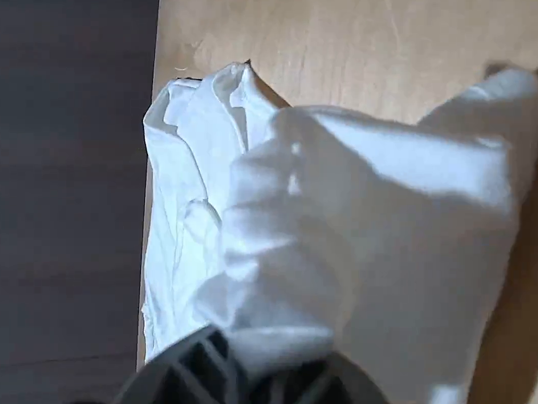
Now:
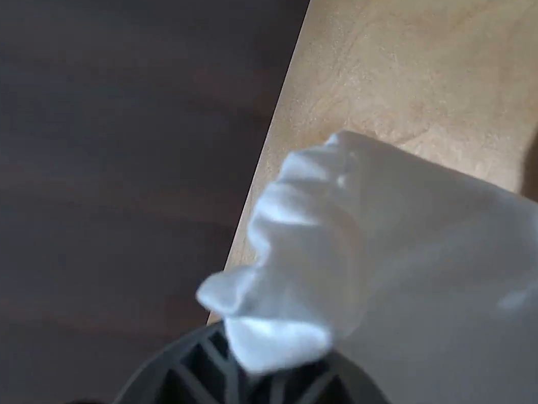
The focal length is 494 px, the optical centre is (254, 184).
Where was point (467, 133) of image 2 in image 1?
[215, 30]
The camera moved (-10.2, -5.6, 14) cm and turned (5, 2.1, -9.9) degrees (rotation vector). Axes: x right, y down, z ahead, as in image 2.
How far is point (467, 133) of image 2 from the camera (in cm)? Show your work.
In image 1: (215, 30)
Lens distortion: small
With the camera's turn undone = (215, 30) rotated by (-5, -2.1, 9.9) degrees = (221, 70)
Disparity in x = 221 - 467 = -246 px
Pixels from centre = 221 - 254 = -33 px
Depth = (focal length * move right - pixels from centre * move ahead) / disparity = (494 * (-10.2) - (-33) * 14) / (-246) = (-5038.8 - (-462)) / (-246) = -4576.8 / (-246) = 18.6 cm
